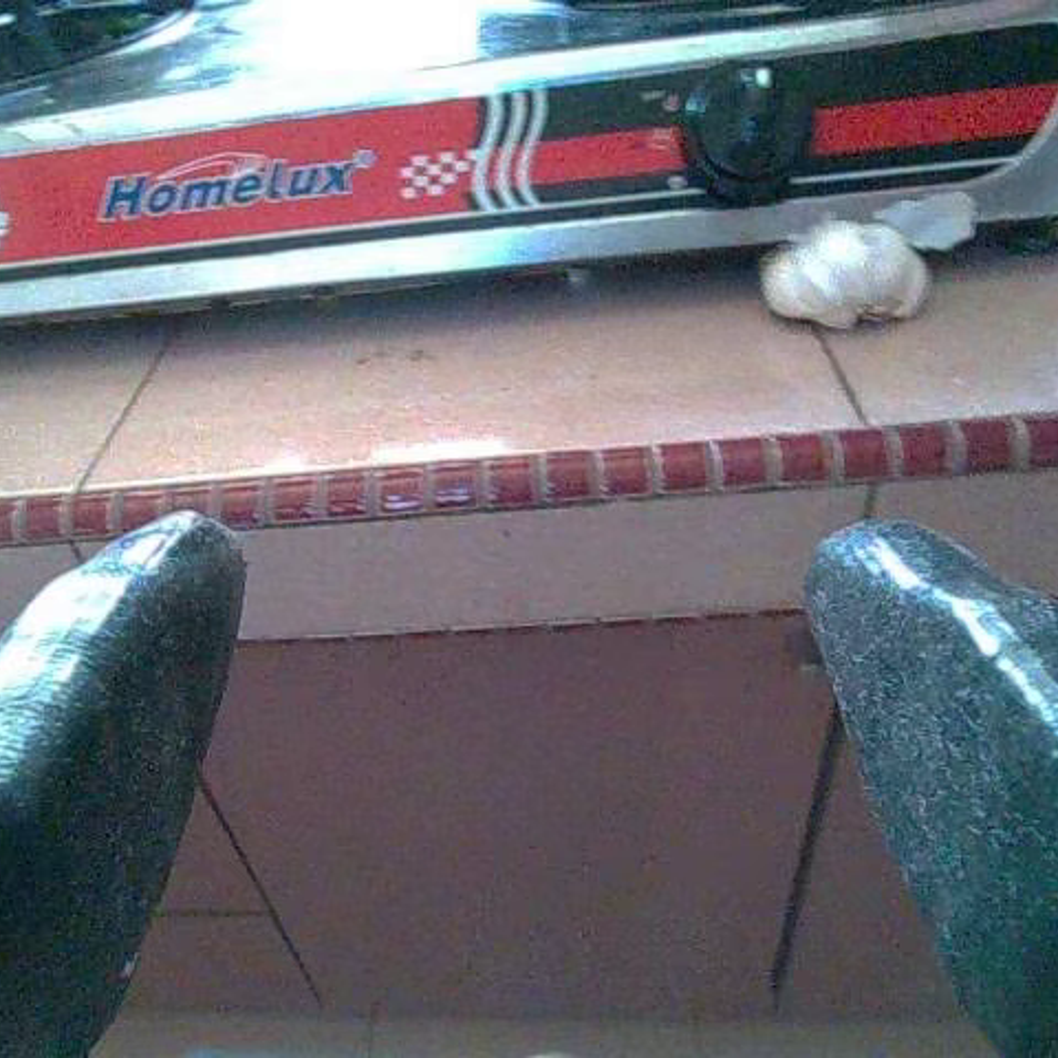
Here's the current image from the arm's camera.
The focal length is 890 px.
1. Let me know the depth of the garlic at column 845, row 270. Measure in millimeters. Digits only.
316
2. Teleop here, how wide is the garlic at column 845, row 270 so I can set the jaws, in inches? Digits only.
1.5
